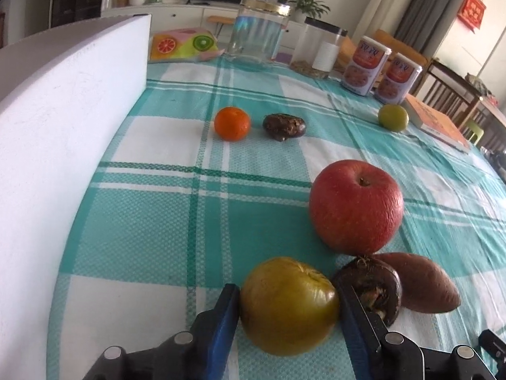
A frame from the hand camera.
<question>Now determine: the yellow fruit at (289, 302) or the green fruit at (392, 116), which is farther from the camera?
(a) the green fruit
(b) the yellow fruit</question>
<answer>a</answer>
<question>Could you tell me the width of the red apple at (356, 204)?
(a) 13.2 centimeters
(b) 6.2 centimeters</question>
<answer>b</answer>
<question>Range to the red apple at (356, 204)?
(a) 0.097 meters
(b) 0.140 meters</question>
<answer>b</answer>
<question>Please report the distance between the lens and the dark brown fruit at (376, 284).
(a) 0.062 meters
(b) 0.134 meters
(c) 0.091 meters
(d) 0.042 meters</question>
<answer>b</answer>
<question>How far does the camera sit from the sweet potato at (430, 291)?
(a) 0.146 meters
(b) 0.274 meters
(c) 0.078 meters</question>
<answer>a</answer>
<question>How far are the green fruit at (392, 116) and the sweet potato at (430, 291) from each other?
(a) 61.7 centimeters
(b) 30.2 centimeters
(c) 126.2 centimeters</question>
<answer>b</answer>
